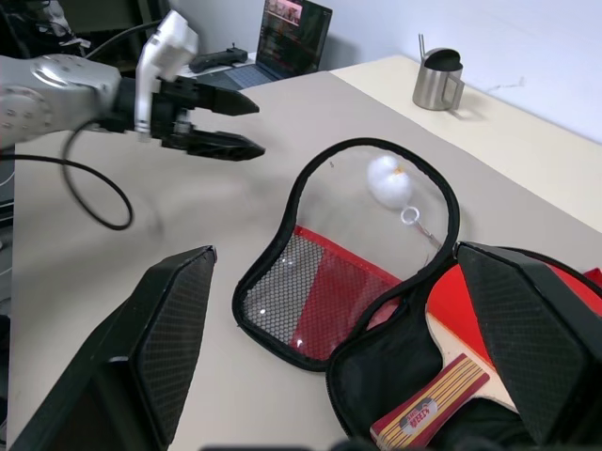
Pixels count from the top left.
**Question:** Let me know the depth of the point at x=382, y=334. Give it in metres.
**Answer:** 0.311 m

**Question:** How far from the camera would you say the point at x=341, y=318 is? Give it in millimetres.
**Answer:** 328 mm

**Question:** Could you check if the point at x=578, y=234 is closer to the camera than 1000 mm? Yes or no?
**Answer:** Yes

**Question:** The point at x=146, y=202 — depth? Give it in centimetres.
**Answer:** 44.7 cm

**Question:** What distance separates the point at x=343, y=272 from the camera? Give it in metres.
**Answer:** 0.360 m

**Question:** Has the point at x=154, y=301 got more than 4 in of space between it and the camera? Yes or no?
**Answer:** No

